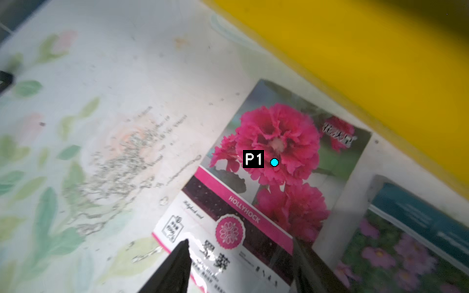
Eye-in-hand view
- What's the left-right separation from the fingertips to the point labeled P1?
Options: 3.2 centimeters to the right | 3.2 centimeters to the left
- 3.2 centimeters to the right
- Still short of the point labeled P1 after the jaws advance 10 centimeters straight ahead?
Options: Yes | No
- No
